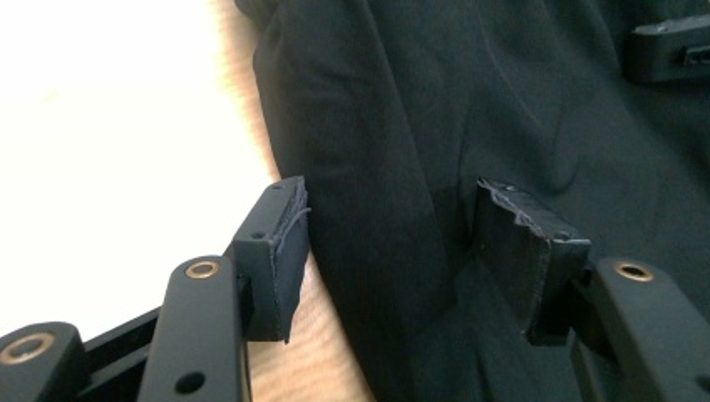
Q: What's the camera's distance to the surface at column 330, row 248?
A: Depth: 9.5 cm.
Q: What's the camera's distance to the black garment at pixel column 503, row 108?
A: Depth: 13.0 cm.
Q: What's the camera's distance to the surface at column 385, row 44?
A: Depth: 10.8 cm.
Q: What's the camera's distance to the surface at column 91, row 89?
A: Depth: 10.7 cm.
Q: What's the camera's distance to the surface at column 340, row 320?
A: Depth: 9.3 cm.
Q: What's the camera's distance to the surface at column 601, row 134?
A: Depth: 16.1 cm.
